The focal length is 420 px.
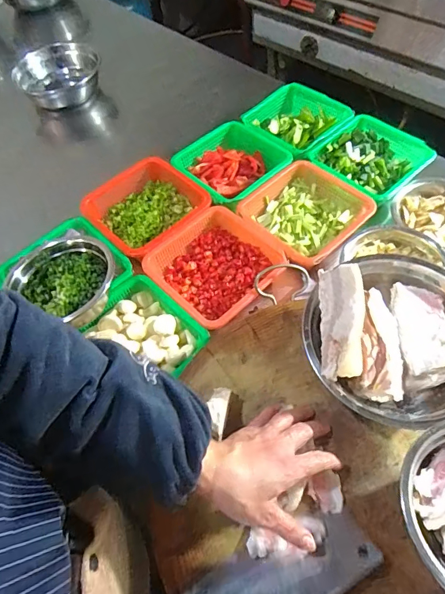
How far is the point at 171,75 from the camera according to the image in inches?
39.92

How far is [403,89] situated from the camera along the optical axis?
147.5 centimetres

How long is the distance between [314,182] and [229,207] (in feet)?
0.530

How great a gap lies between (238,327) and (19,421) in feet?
0.950

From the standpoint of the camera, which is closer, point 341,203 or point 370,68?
point 341,203

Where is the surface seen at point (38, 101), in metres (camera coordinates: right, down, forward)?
(-0.415, -0.442, 0.912)

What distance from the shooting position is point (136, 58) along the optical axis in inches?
39.24

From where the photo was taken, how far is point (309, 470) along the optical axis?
1.342 ft

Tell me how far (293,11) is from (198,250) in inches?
54.45

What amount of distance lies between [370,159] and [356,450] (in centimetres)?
52.5

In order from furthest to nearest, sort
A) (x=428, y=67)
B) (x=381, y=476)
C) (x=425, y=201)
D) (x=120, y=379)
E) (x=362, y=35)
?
(x=362, y=35) → (x=428, y=67) → (x=425, y=201) → (x=381, y=476) → (x=120, y=379)

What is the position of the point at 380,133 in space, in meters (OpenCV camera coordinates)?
(0.300, -0.312, 0.774)

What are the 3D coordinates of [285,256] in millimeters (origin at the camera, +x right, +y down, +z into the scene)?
(97, -64, 635)

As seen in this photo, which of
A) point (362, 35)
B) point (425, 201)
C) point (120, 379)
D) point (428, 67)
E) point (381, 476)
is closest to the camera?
point (120, 379)

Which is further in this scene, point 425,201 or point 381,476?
point 425,201

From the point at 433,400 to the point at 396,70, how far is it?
1.397 metres

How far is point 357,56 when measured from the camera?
1494 mm

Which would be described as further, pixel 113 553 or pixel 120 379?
pixel 113 553

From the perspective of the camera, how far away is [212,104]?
1.036 metres

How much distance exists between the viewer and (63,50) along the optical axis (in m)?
0.982

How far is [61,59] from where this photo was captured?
996mm

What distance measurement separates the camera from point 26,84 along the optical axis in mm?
980

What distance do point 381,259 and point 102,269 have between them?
0.369m
